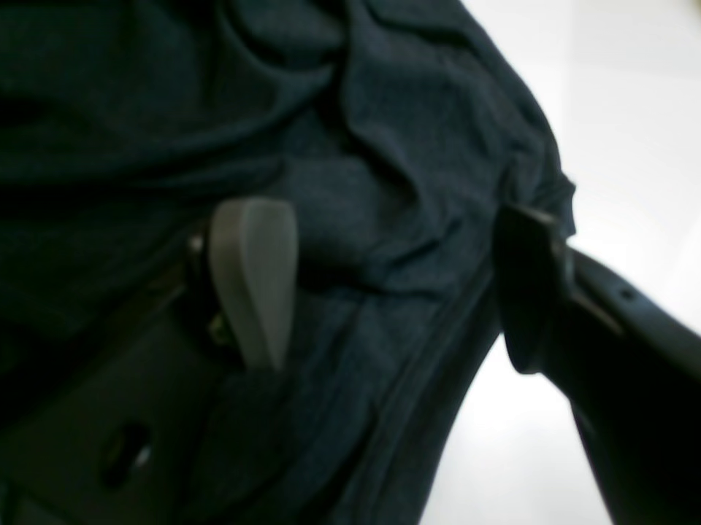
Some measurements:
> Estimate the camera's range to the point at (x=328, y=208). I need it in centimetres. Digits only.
14.6
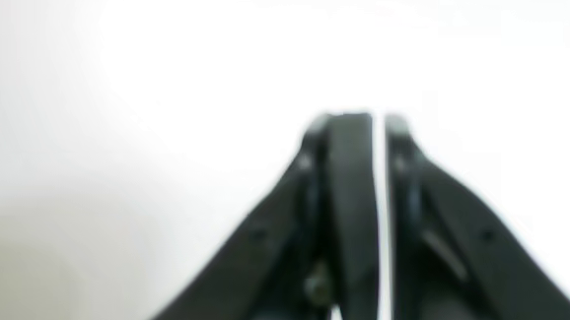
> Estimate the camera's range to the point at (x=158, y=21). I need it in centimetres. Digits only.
22.9
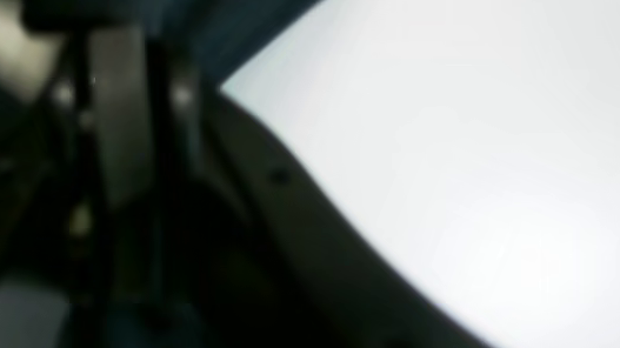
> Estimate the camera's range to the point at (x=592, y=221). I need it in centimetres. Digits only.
21.6
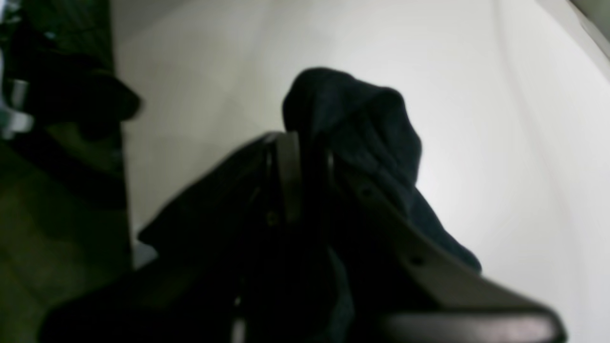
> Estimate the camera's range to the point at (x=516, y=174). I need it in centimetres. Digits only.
26.0
